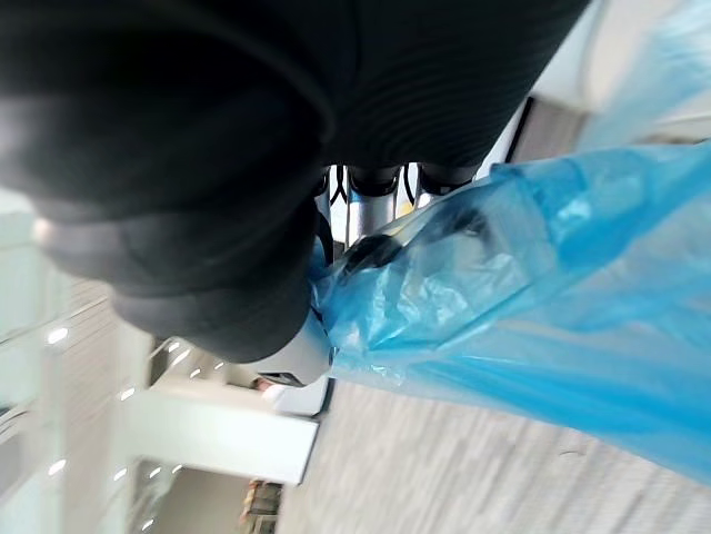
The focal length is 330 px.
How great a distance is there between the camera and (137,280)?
0.06 meters

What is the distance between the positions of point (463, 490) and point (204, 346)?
137.2cm

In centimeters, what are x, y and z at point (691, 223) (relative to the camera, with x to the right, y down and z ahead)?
(11.0, -1.8, 10.5)

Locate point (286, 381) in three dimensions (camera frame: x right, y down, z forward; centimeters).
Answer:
(-1.9, 3.3, 11.1)

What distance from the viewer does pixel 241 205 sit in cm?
5.7

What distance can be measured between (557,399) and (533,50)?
87 mm

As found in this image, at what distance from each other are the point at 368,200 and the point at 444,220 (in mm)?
33

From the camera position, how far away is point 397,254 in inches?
4.25

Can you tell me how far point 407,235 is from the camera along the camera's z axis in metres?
0.11

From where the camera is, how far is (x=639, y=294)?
0.11 meters

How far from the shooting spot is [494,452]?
1076 millimetres

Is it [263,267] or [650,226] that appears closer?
[263,267]

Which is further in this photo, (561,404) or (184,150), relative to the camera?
(561,404)

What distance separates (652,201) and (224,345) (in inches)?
5.44

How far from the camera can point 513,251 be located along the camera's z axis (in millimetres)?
101

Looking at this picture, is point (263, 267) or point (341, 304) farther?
point (341, 304)

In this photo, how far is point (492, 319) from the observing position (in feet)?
0.34
